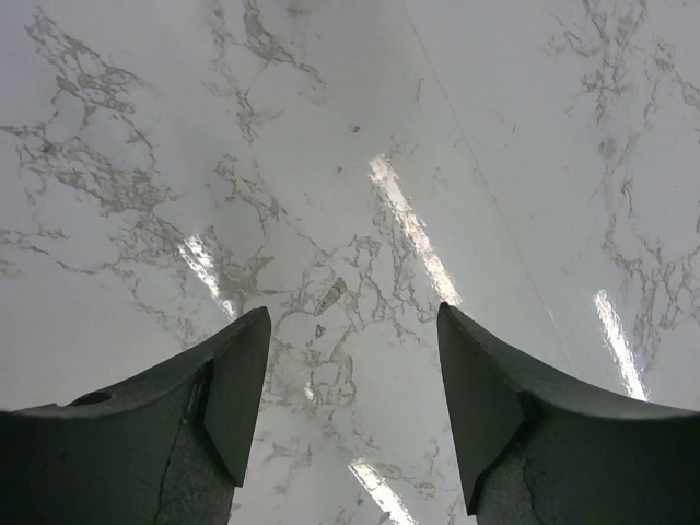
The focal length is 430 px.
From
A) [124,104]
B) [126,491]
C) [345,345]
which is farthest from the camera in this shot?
[345,345]

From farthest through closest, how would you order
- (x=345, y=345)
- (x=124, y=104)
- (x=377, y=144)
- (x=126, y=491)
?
(x=345, y=345) → (x=377, y=144) → (x=124, y=104) → (x=126, y=491)

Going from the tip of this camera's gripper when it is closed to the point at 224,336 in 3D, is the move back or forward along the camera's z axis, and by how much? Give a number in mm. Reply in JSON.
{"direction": "back", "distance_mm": 35}

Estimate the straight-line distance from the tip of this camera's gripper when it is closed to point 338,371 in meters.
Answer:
0.120

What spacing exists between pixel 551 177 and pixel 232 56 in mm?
193

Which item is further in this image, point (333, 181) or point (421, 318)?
point (421, 318)

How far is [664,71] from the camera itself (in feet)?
0.853

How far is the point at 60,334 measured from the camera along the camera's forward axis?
0.713ft

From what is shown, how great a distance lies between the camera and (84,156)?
7.88 inches

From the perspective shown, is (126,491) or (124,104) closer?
(126,491)

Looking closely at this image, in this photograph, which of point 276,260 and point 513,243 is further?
point 513,243

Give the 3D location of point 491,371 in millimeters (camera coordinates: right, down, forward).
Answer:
(29, 23, 92)

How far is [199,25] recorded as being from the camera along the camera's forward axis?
0.198 metres

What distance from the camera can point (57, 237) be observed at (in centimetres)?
20.6

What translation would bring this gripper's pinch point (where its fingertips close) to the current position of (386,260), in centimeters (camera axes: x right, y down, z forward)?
(1.9, -2.0, 9.9)

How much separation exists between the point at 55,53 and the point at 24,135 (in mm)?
39

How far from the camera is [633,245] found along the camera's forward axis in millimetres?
287

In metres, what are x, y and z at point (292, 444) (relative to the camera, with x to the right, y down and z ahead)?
(-0.039, 0.112, 0.264)

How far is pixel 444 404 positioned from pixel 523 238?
0.119 meters

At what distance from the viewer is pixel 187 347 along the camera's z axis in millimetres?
234

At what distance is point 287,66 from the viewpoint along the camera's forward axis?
0.692 feet

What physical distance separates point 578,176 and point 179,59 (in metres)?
0.233

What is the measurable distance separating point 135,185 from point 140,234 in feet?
0.080

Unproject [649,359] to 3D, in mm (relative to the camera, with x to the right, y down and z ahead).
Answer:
(219, 71, 317)

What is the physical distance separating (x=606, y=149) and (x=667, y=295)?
0.124 metres

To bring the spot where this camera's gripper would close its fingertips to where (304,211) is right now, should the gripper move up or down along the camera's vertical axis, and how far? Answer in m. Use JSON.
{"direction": "up", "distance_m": 0.047}

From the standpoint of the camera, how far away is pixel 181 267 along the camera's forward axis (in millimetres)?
223
